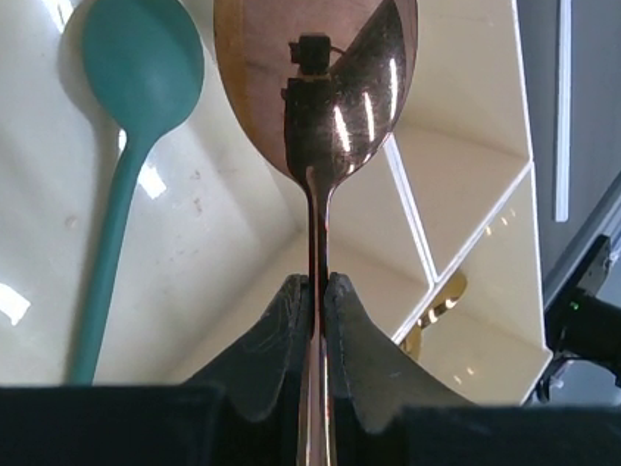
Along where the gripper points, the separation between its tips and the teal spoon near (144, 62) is 6 cm.
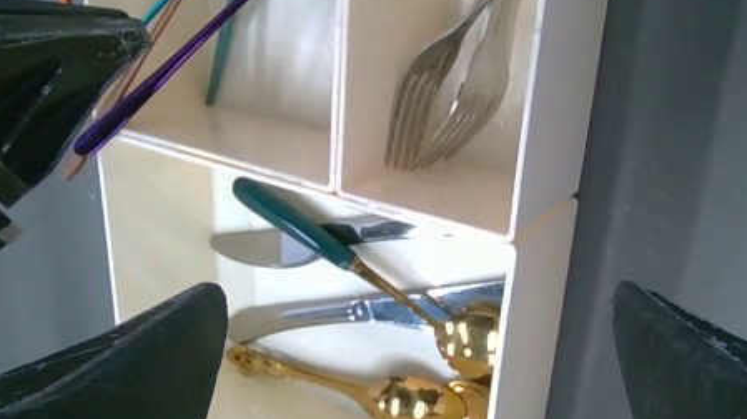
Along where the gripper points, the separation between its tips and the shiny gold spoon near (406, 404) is 6 cm.
